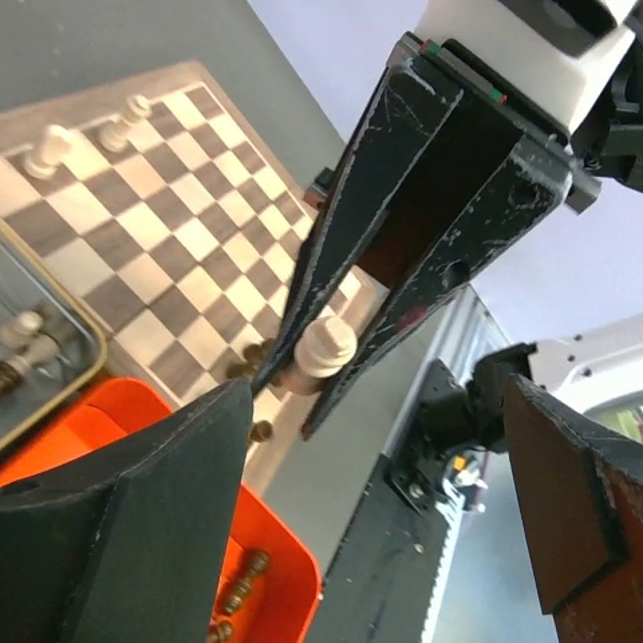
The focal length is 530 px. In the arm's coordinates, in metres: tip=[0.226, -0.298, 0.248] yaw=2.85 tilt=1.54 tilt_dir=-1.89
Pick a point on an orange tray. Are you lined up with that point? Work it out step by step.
Orange tray: pixel (276, 615)
Spot straight below the gripper: (58, 538)
Gap right in the image ≈ 0.134 m
Gap up in the image ≈ -0.022 m
Image right, in the arm's axes = (cos(yaw), sin(yaw)) = (cos(2.85), sin(2.85)) = (-0.958, 0.287)
Image up, in the arm's axes = (-sin(yaw), cos(yaw)) = (-0.287, -0.958)
Move = gap right * image right + gap up * image up = 0.134 * (-0.958, 0.287) + (-0.022) * (-0.287, -0.958) = (-0.122, 0.060) m
Goal = tip + move = (0.226, -0.298) + (-0.122, 0.060) = (0.104, -0.238) m
Length of the move = sqrt((-0.122)^2 + 0.060^2) = 0.136 m
Lined up (within 0.02 m)? 0.136 >= 0.02, so no
